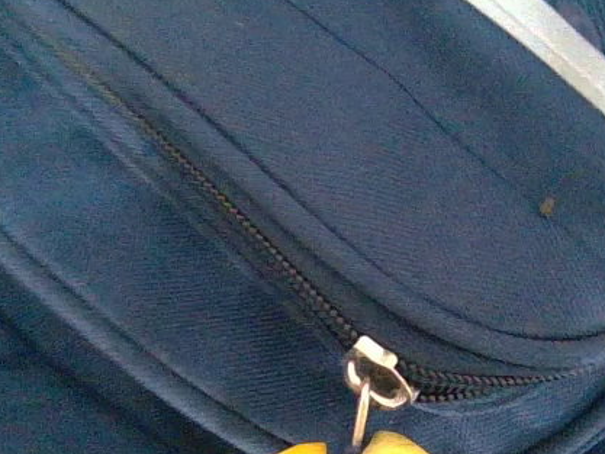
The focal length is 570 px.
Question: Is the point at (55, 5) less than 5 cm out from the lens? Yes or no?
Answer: No.

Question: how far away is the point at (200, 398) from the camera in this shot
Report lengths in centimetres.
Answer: 11.3 cm.

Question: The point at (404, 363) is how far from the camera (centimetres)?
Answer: 10.4 cm.

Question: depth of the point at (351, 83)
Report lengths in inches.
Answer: 4.2 in.

